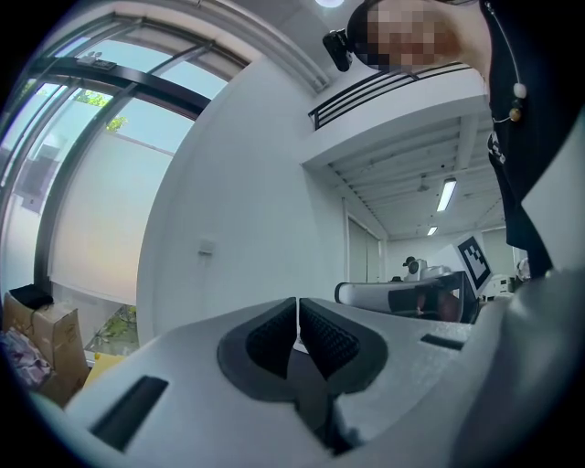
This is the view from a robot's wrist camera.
How far from the camera would you say the point at (x=360, y=242) is in metres? Roughly is fine. Just the number.

3.0

camera distance: the point at (x=334, y=211) less than the point at (x=273, y=159)? Return a boolean.

False

What's the camera depth reading for the point at (x=249, y=108) in metres? Roughly is fine. Just the number.

1.1

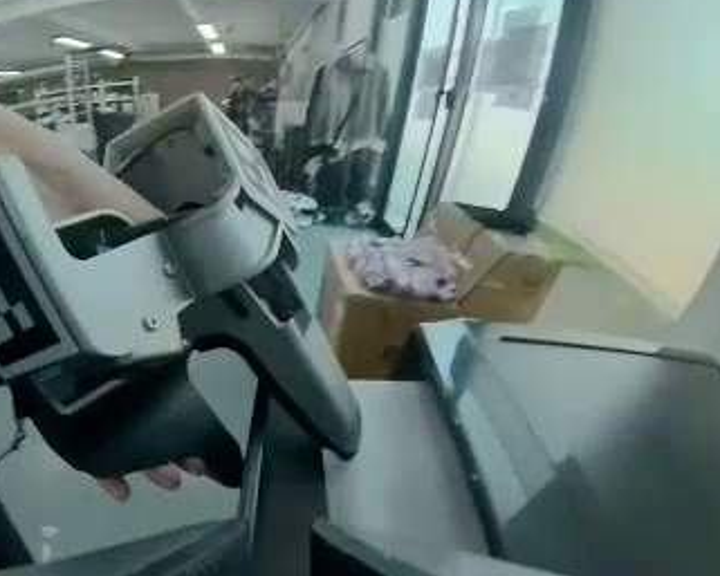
How far from the camera would you say the point at (x=543, y=95) is in metres? Roughly is fine. Just the number.

1.4

camera distance: the point at (x=319, y=263) less than the point at (x=229, y=231)? Return a boolean.

False

What's the camera depth reading for the point at (x=196, y=288) in metres? Roughly is fine. Just the number.

0.1

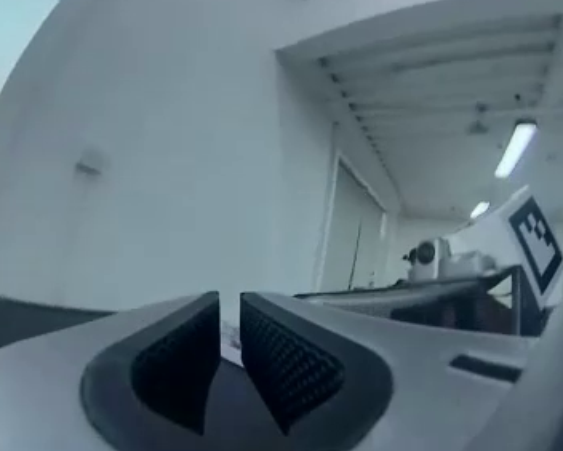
How far from the camera would you say the point at (x=191, y=280) is in metres? Roughly is fine. Just the number.

1.1

camera distance: the point at (x=237, y=27) less than the point at (x=317, y=157)? Return a boolean.

True

What's the camera depth reading for the point at (x=315, y=263) in metres? Roughly is fine. Just the number.

2.2

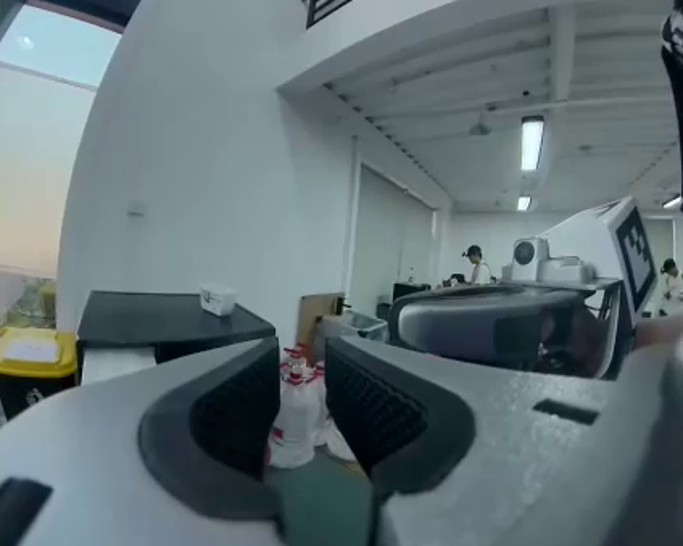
How far from the camera would you say the point at (x=345, y=144) is in metres? Roughly is fine. Just the number.

2.3

camera distance: the point at (x=250, y=26) less than the point at (x=202, y=5)? Return a boolean.

False

What's the camera depth reading for the point at (x=495, y=115) in metres? Roughly is fine. Just the number.

1.9

